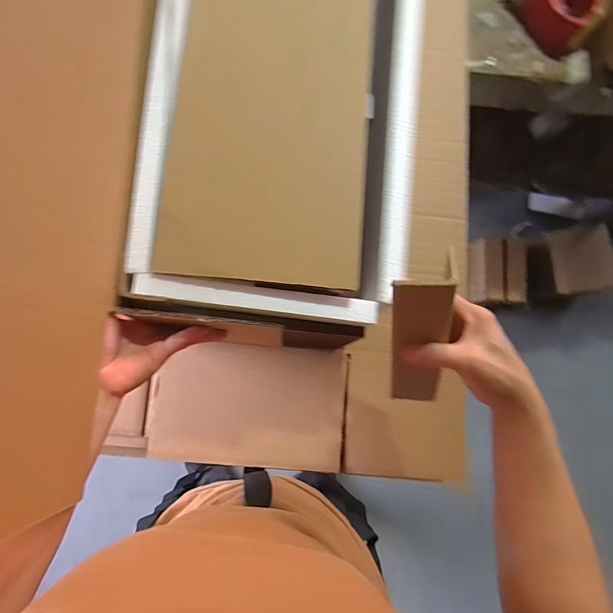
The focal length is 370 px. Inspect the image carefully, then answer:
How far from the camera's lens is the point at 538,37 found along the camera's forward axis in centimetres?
75.3

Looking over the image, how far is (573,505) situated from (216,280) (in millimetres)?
385

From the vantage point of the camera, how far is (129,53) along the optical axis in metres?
0.402

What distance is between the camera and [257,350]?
565mm

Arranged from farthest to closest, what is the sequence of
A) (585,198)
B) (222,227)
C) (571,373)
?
(571,373) > (585,198) > (222,227)

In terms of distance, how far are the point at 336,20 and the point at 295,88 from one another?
0.357 ft

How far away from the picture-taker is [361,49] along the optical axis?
44.8cm

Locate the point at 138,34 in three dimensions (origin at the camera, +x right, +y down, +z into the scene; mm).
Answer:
(-189, -305, 414)

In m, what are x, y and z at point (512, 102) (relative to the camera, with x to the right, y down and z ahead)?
(0.436, -0.434, 0.840)

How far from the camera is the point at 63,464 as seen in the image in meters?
0.406

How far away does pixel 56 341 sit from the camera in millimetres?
394

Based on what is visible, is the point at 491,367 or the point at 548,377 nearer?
the point at 491,367

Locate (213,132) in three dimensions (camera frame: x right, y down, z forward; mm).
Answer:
(-104, -191, 410)

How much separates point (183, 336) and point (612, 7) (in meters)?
0.912

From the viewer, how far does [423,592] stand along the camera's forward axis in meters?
1.138

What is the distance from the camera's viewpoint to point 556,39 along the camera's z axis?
73.7 centimetres

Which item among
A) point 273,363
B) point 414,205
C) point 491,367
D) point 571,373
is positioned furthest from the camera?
point 571,373

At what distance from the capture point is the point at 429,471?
55.4cm

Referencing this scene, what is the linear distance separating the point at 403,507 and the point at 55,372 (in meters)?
1.190

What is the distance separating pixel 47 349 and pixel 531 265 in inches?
54.54

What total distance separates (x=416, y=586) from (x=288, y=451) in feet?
3.215

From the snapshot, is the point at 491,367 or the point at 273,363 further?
the point at 273,363

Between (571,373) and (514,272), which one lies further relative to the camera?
(571,373)
